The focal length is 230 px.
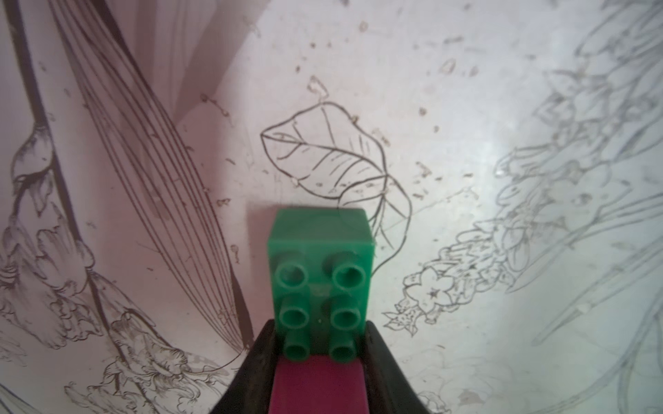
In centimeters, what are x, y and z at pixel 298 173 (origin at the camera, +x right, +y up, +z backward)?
(-0.8, 0.9, -8.1)

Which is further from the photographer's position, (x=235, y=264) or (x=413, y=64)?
(x=235, y=264)

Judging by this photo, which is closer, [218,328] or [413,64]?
[413,64]

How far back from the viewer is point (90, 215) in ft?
0.335

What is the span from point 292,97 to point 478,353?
0.421 feet

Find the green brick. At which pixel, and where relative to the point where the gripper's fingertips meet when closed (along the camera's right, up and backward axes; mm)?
[320, 273], offset (0, 29, 20)

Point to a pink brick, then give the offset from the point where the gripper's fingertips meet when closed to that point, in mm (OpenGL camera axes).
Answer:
(318,383), offset (-1, -9, 14)

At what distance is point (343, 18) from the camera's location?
0.200ft

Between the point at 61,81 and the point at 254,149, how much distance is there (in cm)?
6.8

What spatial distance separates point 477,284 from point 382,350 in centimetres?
4.5

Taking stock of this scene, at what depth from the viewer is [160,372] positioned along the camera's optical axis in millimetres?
151

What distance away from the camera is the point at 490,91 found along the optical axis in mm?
63

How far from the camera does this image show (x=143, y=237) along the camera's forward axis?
0.103 m

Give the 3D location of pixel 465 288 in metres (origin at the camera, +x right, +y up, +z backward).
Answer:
(0.057, -0.032, -0.092)

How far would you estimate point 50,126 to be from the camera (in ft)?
0.283

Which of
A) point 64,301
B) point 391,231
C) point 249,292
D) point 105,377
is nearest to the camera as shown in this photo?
point 391,231

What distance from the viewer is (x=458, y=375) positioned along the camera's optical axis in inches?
4.46

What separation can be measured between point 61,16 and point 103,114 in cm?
2.6

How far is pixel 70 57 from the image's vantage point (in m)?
0.075
